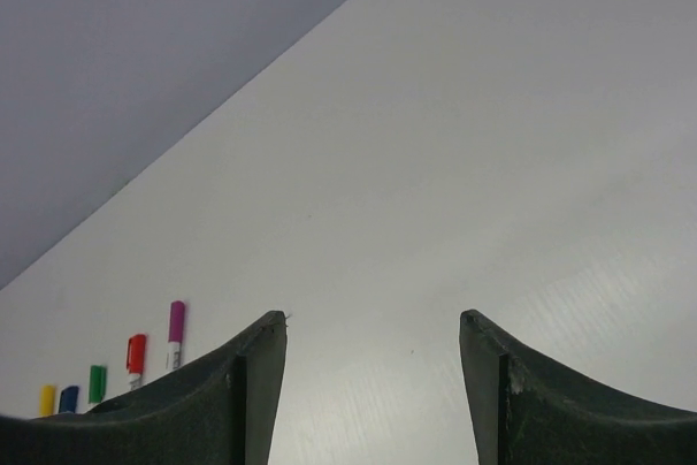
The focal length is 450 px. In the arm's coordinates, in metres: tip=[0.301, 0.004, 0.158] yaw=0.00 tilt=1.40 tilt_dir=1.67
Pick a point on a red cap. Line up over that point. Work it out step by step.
Red cap: pixel (136, 343)
Going straight down, the gripper lands at: (504, 397)
Offset right in the image ≈ -0.349 m
Offset up in the image ≈ 0.088 m
Image right, in the arm's axes = (cos(yaw), sin(yaw)) = (cos(0.00), sin(0.00)) = (1.000, 0.000)
Image up, in the arm's axes = (-sin(yaw), cos(yaw)) = (0.000, 1.000)
Move = offset right · image right + offset up · image up = -0.349 · (1.000, 0.000) + 0.088 · (0.000, 1.000) = (-0.349, 0.088) m
New position = tip + move = (0.301, 0.004) + (-0.349, 0.088) = (-0.048, 0.092) m
Distance to move = √((-0.349)² + 0.088²) = 0.360 m
Lined up to begin with (within 0.02 m)? 0.360 ≥ 0.02, so no
